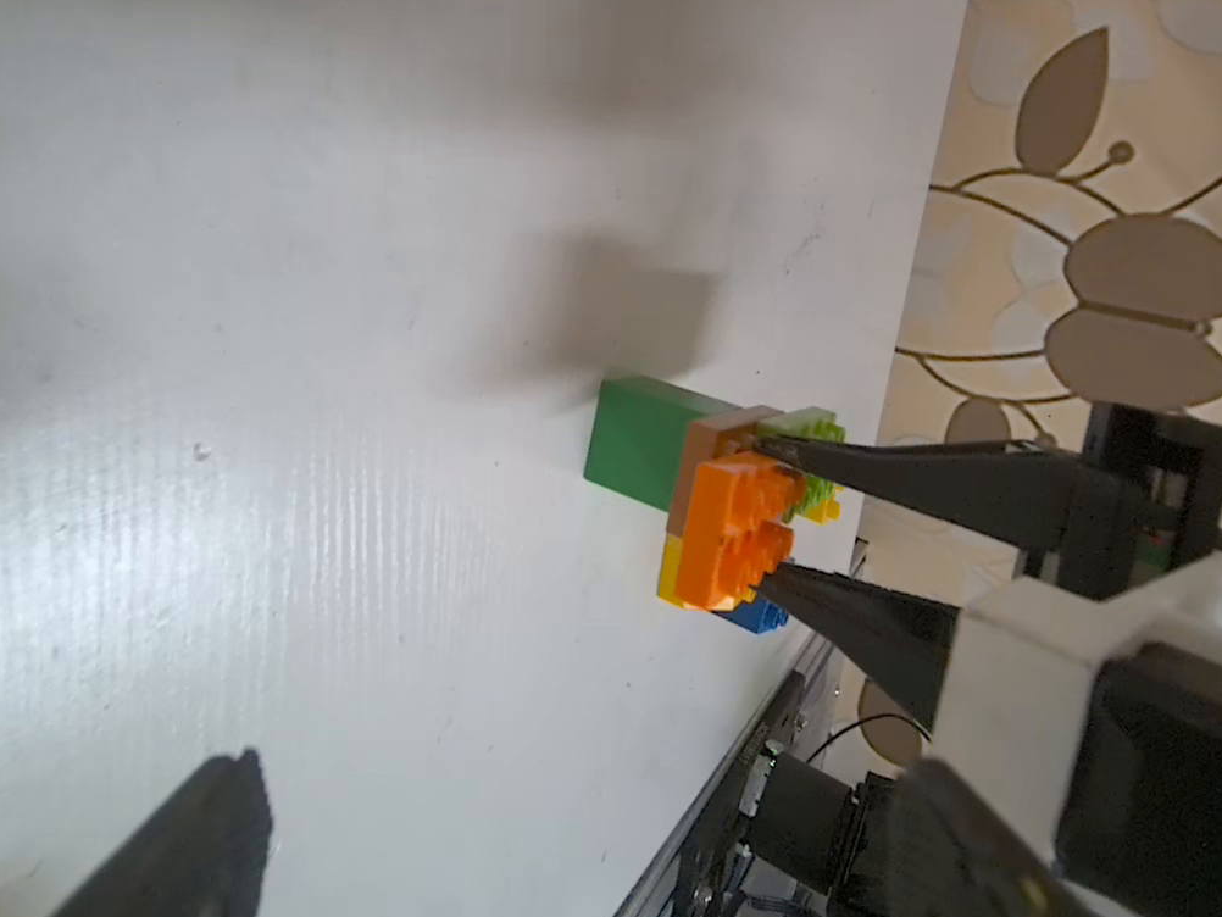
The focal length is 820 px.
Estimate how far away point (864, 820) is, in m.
0.50
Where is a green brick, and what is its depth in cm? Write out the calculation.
Location: (650, 409)
Edges: (634, 499), (672, 384)
Span in pixels = √((672 − 634)² + (499 − 384)²) = 121 px
Physical span ≈ 3.7 cm
Depth = focal length × physical span ÷ span in pixels = 820 × 3.7 ÷ 121 = 25.1 cm
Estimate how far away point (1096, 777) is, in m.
0.12
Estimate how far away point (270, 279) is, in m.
0.15
